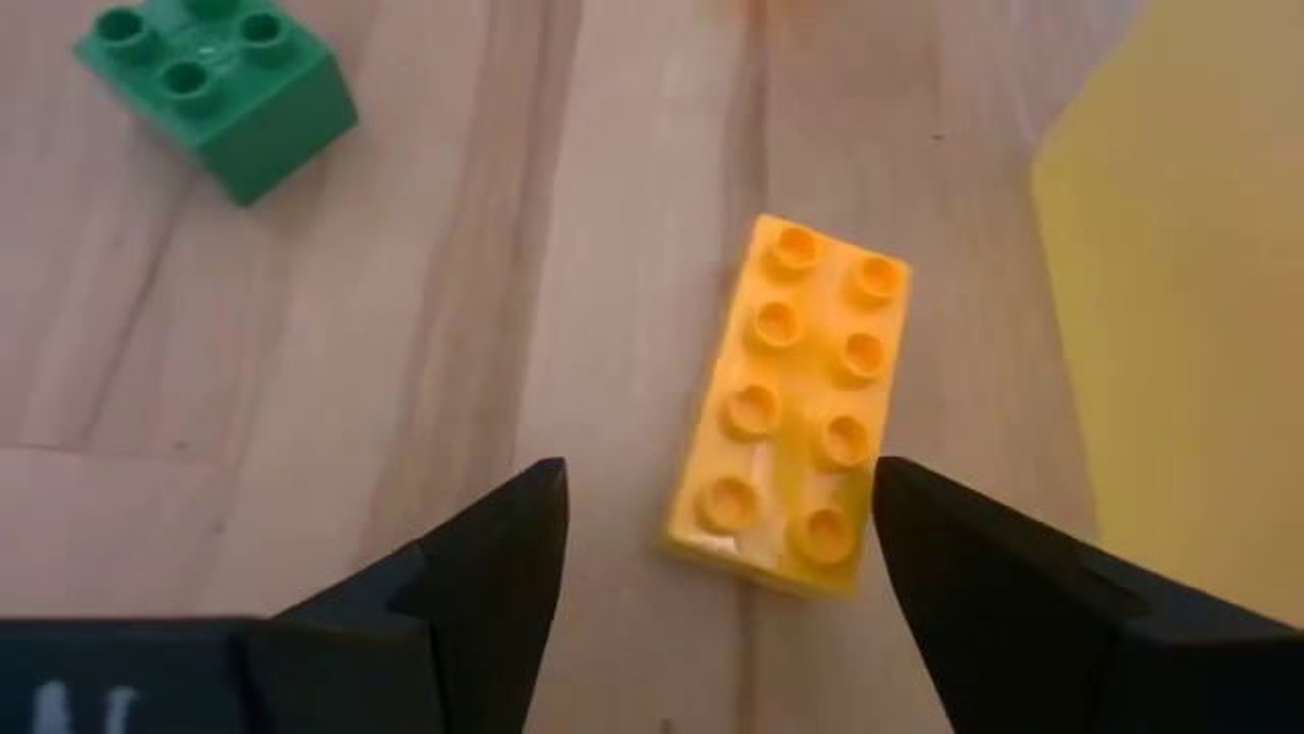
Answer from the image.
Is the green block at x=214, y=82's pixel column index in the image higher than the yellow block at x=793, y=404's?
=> No
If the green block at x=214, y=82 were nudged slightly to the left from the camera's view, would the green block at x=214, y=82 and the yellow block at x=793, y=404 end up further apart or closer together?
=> Further apart
